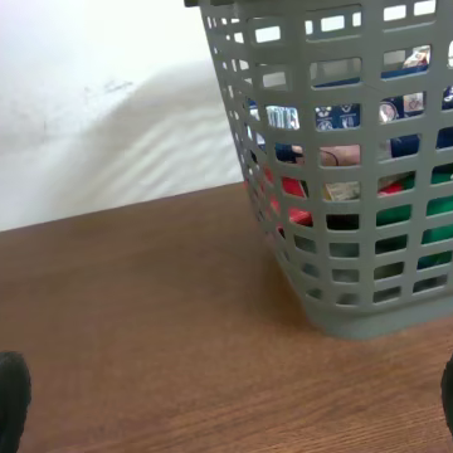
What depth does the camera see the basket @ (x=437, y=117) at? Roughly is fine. 0.22 meters
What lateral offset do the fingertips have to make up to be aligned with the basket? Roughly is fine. right 0.10 meters
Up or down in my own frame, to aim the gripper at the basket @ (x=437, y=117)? up
